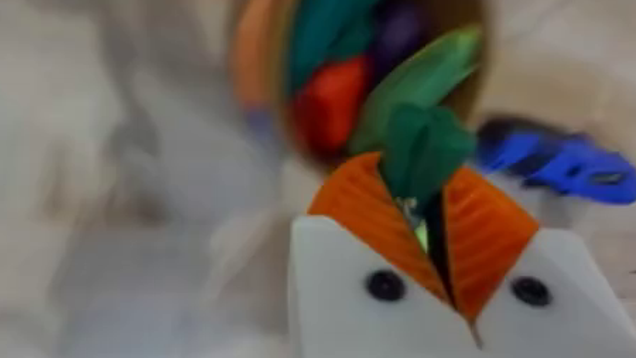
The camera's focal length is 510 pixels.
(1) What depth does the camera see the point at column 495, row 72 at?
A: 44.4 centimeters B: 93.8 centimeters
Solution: A
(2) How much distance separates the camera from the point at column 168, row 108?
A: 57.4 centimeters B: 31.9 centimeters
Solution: B
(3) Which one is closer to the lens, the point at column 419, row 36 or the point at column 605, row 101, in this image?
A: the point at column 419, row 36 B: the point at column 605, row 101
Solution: A
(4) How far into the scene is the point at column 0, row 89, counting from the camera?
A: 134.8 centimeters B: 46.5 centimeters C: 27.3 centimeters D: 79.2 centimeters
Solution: C
